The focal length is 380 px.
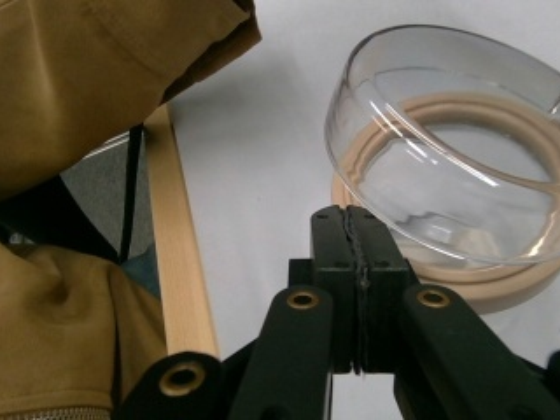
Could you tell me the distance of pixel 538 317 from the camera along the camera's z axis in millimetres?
171

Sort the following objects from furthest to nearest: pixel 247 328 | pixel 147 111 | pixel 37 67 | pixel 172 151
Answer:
pixel 172 151
pixel 147 111
pixel 37 67
pixel 247 328

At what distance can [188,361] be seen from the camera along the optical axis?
0.196 ft

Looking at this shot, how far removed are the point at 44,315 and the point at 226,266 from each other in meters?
0.11

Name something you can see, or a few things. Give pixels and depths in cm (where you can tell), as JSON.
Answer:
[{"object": "clear wall", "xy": [475, 149]}, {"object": "tan sleeve", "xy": [53, 86], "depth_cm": 23.5}]

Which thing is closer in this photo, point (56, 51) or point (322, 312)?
point (322, 312)

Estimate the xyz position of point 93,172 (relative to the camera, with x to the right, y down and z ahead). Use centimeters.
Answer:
(-58.4, -11.8, 124.6)

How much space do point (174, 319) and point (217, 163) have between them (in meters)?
0.11

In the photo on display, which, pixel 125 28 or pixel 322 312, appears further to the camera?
pixel 125 28

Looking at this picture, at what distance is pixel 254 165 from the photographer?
26.3 cm

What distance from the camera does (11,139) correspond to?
0.26 metres

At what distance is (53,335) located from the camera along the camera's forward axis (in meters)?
0.23

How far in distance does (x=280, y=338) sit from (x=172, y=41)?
21.6cm

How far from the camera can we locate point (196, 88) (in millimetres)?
319

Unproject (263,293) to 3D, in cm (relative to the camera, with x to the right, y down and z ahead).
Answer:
(-0.9, 4.7, 21.6)

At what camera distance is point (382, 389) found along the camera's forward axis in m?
0.18

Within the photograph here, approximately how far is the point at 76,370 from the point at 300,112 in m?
0.21

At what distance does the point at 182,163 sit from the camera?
281mm
